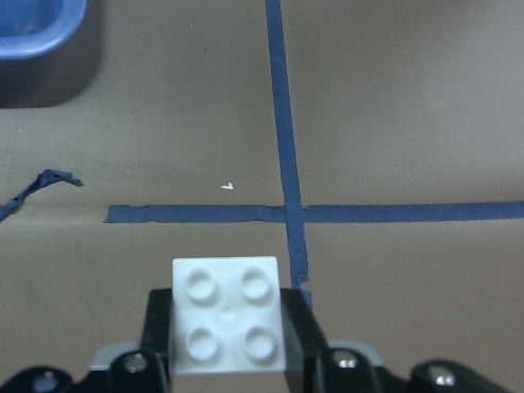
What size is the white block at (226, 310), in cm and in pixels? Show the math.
Physical size ≈ 3.2 cm
Opposite edges: (225, 258), (228, 371)
Apparent size = √((228 − 225)² + (371 − 258)²) = 113 px
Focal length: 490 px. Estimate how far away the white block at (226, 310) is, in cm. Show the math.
Depth = focal length × physical size ÷ apparent size = 490 × 3.2 ÷ 113 = 13.9 cm
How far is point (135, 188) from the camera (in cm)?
27.9
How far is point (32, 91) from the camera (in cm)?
29.8
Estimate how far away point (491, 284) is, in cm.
26.7
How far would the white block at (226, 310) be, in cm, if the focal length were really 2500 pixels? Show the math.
Depth = focal length × physical size ÷ apparent size = 2500 × 3.2 ÷ 113 = 70.8 cm
